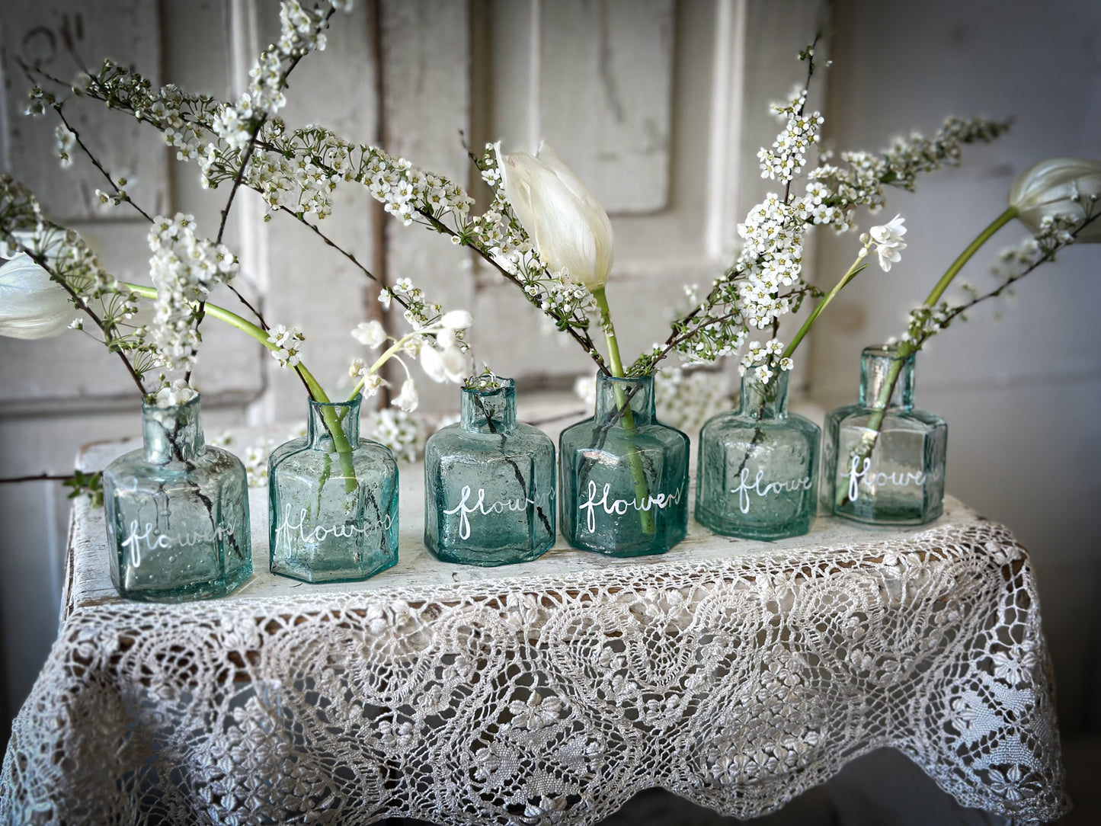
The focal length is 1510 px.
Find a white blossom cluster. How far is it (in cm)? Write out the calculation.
Location: (794, 218)
Edges: (632, 370), (985, 119)
Apparent size = sqrt((985 - 632)^2 + (370 - 119)^2) = 433 px
Actual size: about 15.0 cm
Distance from the camera = focal length * actual size / apparent size = 1510 * 15.0 / 433 = 52.3 cm
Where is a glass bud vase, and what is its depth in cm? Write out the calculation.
Location: (176, 512)
Edges: (170, 408), (183, 600)
Apparent size = sqrt((183 - 170)^2 + (600 - 408)^2) = 192 px
Actual size: about 6.3 cm
Distance from the camera = focal length * actual size / apparent size = 1510 * 6.3 / 192 = 49.5 cm
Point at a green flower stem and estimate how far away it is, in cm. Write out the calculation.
Location: (912, 347)
Edges: (835, 501), (1011, 204)
Apparent size = sqrt((1011 - 835)^2 + (501 - 204)^2) = 345 px
Actual size: about 12.9 cm
Distance from the camera = focal length * actual size / apparent size = 1510 * 12.9 / 345 = 56.5 cm
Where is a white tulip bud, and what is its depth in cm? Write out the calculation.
Location: (559, 215)
Edges: (499, 146), (606, 282)
Apparent size = sqrt((606 - 499)^2 + (282 - 146)^2) = 173 px
Actual size: about 5.8 cm
Distance from the camera = focal length * actual size / apparent size = 1510 * 5.8 / 173 = 50.6 cm
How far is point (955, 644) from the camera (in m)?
0.540
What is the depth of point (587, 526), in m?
0.543
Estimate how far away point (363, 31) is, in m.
0.729
